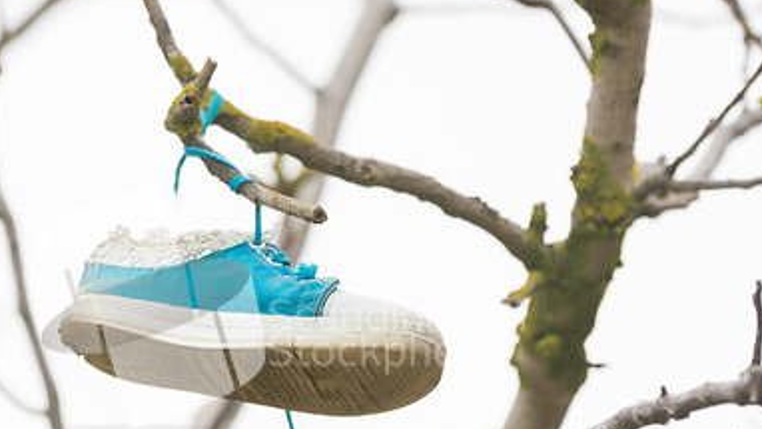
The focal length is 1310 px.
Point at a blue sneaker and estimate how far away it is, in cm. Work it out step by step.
Position in the image: (248, 328)
Endpoints: (80, 292), (439, 368)
Span in the image = √((439 − 80)² + (368 − 292)²) = 367 px
Actual span ≈ 22.5 cm
Distance = focal length × actual span ÷ span in the image = 1310 × 22.5 ÷ 367 = 80.3 cm
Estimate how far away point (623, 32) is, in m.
0.92
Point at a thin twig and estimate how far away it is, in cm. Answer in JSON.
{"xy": [34, 342], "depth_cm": 111.2}
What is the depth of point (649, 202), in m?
1.01
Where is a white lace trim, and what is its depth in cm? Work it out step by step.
Position in the image: (166, 246)
Endpoints: (90, 256), (274, 234)
Span in the image = √((274 − 90)² + (256 − 234)²) = 185 px
Actual span ≈ 11.7 cm
Distance = focal length × actual span ÷ span in the image = 1310 × 11.7 ÷ 185 = 82.8 cm
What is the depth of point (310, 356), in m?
0.76
